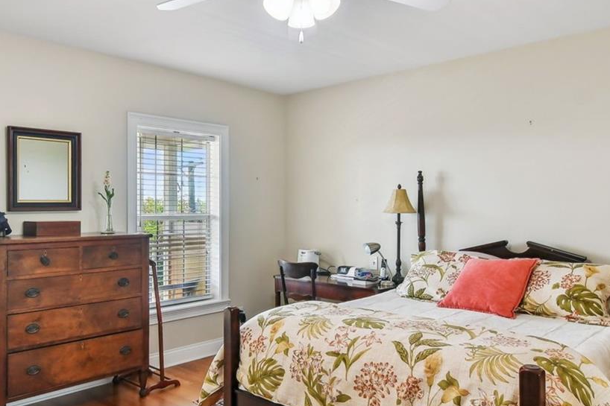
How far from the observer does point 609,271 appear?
3.06m

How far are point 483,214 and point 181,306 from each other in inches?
98.2

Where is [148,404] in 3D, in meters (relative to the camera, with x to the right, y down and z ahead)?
(-1.05, 1.34, 3.45)

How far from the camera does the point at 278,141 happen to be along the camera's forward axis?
5.23 meters

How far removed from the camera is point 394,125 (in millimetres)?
4474

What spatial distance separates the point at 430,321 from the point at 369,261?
2.13 m

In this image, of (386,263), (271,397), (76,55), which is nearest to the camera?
(271,397)

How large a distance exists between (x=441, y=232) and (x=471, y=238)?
9.6 inches

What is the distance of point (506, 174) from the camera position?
3.88 metres

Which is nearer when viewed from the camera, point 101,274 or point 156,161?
point 101,274

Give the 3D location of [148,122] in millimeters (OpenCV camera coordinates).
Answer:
(-1242, -630, 4113)

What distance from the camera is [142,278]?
3.55 metres

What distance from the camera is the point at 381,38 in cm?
353

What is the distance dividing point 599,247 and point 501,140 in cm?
96

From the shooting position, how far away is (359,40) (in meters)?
3.57

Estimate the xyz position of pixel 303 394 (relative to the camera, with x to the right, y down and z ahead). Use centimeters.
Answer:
(-1, 85, 235)

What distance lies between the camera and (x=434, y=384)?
76.9 inches

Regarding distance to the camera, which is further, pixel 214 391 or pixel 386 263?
pixel 386 263

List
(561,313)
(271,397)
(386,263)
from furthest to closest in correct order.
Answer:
(386,263), (561,313), (271,397)

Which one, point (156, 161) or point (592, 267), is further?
point (156, 161)

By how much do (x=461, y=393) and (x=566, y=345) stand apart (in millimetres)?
827

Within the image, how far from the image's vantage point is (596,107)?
3517 millimetres

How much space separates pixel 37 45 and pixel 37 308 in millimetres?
1753
